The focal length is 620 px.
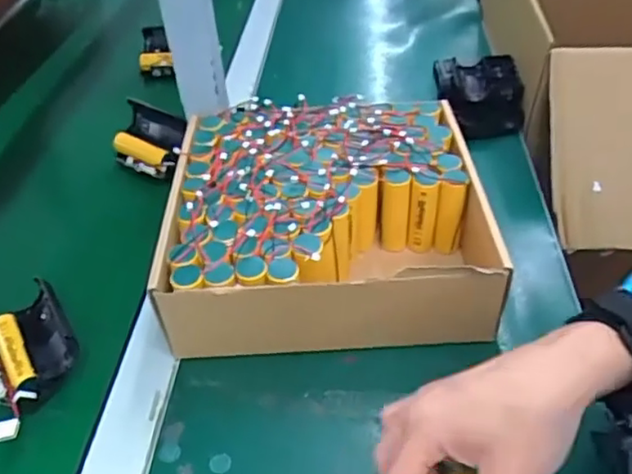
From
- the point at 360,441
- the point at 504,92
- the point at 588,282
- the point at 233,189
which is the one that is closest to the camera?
the point at 360,441

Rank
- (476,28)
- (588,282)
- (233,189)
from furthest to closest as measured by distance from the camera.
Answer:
(476,28) > (588,282) > (233,189)

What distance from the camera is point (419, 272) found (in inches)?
15.60

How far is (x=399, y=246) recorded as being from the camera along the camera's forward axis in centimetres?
52.7

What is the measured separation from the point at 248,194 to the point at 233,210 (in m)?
0.017

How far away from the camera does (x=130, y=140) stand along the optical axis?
65.0cm

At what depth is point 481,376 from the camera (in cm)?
32.1

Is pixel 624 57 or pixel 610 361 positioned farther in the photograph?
pixel 624 57

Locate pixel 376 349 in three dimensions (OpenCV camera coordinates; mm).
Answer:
(44, 82, 451)

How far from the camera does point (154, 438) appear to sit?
40.5cm

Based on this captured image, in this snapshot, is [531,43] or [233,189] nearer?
[233,189]

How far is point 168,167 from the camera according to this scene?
2.017ft

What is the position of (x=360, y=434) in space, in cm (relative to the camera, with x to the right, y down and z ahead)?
(2.9, 13.0, 40.6)

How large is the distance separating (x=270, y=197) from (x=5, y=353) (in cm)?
22.1

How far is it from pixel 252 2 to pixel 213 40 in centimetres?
54.2

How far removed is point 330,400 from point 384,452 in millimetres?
80

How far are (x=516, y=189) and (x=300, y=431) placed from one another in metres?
0.336

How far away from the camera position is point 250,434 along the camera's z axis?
0.406 m

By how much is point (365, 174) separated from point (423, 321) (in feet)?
0.417

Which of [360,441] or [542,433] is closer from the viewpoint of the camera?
[542,433]

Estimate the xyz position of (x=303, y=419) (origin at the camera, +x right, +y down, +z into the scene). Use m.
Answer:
(-0.008, 0.122, 0.413)

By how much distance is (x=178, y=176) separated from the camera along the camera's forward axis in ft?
1.665

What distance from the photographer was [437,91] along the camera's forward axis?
72.3cm
